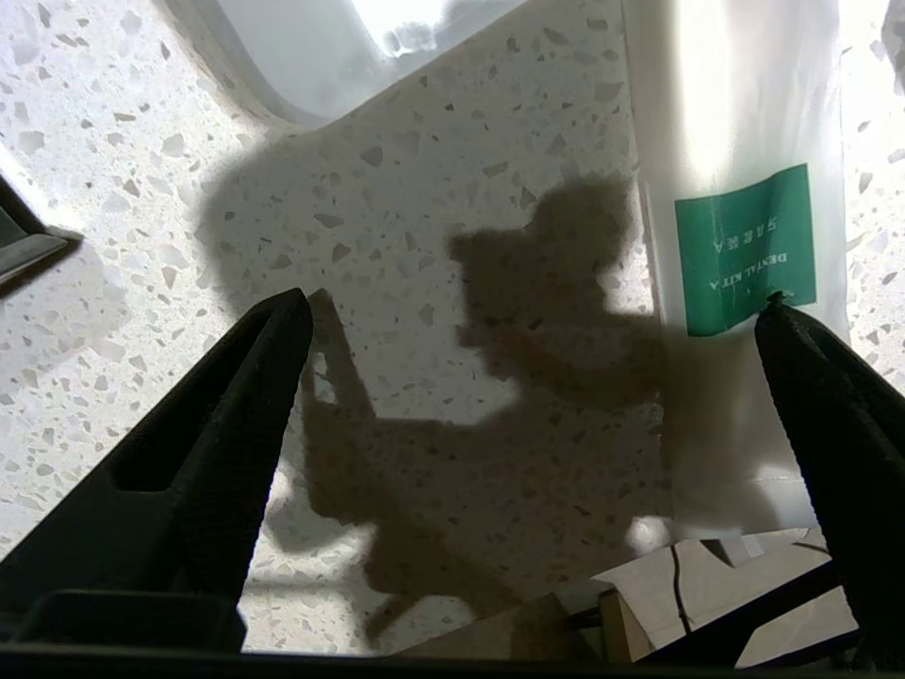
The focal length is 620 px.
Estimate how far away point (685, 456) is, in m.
0.147
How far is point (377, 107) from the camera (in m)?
0.121
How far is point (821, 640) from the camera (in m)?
0.206
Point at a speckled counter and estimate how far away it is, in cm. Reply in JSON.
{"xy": [409, 237], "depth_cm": 13.0}
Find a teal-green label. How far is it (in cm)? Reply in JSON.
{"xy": [744, 249], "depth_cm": 12.1}
